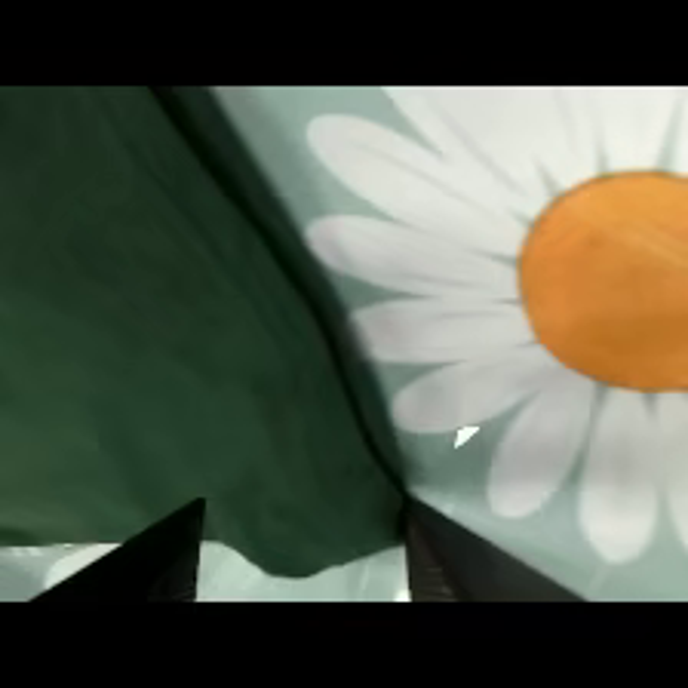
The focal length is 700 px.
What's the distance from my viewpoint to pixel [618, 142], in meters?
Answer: 0.104 meters.
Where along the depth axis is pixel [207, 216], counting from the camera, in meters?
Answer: 0.148 meters.
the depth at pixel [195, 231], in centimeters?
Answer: 15.0 centimeters.
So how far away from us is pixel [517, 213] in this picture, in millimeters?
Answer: 118 millimeters.
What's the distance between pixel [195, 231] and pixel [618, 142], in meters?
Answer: 0.083 meters.
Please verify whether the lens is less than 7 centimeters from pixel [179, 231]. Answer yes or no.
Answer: No.
